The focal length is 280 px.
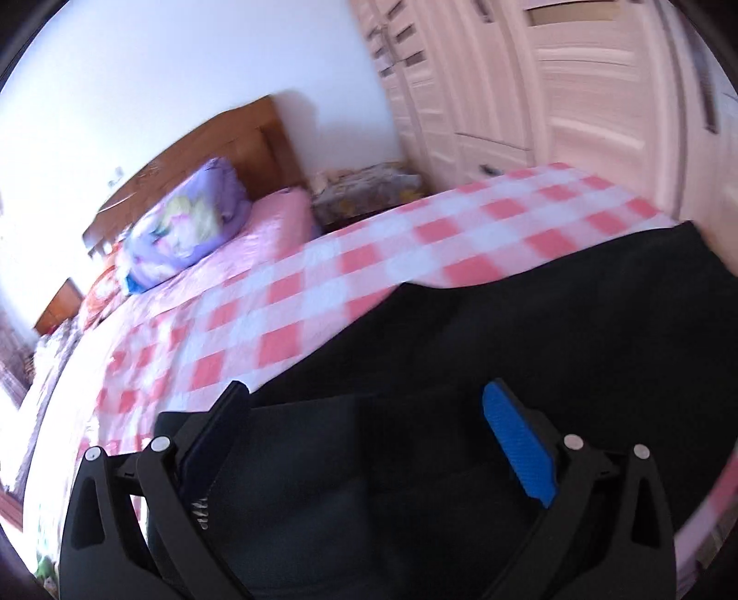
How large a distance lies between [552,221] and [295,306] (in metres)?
0.356

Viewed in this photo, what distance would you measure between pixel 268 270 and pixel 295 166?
1.284 metres

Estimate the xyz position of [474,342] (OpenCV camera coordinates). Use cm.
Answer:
(7.9, 2.8, 20.0)

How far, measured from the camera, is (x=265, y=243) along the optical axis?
89.6 centimetres

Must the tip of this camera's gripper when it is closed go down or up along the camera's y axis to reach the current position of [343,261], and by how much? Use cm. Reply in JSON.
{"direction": "up", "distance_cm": 9.3}

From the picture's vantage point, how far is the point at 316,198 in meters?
1.409

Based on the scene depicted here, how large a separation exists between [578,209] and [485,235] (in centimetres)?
16.4

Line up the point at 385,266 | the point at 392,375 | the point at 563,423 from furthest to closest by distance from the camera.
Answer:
the point at 385,266, the point at 392,375, the point at 563,423

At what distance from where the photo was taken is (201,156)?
127.1 cm

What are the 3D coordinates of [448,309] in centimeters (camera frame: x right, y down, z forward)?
(6.7, 0.4, 23.0)

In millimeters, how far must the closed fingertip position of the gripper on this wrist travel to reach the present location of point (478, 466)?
91

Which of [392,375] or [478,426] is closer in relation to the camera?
[478,426]

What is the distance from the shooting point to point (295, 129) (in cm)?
140.1

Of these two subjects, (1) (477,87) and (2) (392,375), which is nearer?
(2) (392,375)

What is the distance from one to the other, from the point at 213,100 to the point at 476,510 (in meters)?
1.944

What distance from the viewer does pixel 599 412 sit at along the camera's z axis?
0.130m

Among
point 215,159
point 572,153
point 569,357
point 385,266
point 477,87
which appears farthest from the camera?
point 215,159

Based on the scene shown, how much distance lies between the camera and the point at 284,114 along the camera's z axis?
1.336 metres

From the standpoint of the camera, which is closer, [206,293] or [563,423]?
[563,423]

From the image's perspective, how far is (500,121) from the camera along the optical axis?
593 mm

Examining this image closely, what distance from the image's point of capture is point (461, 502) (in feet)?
0.415

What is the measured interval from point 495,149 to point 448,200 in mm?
459

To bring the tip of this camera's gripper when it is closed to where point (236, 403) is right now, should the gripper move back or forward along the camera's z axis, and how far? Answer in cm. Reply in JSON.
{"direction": "back", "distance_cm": 3.1}

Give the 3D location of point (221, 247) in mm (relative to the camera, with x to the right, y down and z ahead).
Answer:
(-599, -232, 1038)

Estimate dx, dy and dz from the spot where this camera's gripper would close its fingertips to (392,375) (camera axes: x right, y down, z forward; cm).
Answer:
(1.9, 1.9, 8.2)

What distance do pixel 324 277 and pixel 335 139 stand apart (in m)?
1.464

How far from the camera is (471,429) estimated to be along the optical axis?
0.159 m
